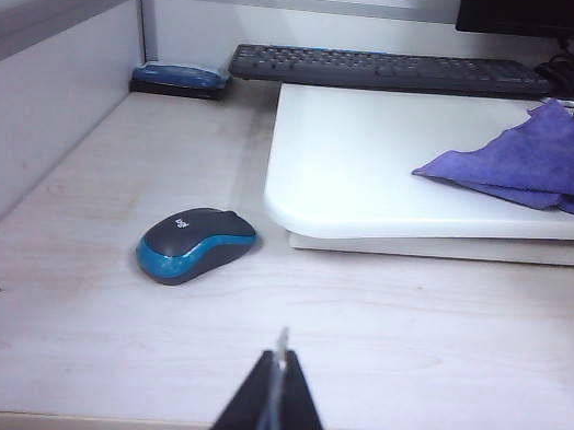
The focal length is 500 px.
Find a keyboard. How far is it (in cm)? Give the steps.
Pixel: (329, 68)
Edge pixels: (231, 61), (547, 81)
Span in the image = √((547 - 231)² + (81 - 61)²) = 317 px
True span ≈ 43.7 cm
Depth = focal length · true span / span in the image = 500 · 43.7 / 317 = 68.9 cm
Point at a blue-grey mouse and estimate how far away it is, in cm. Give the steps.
Pixel: (195, 241)
Edge pixels: (140, 265), (242, 220)
Span in the image = √((242 - 140)² + (265 - 220)²) = 111 px
True span ≈ 8.5 cm
Depth = focal length · true span / span in the image = 500 · 8.5 / 111 = 38.3 cm
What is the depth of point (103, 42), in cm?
61.3
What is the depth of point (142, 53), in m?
0.766
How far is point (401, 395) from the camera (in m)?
0.309
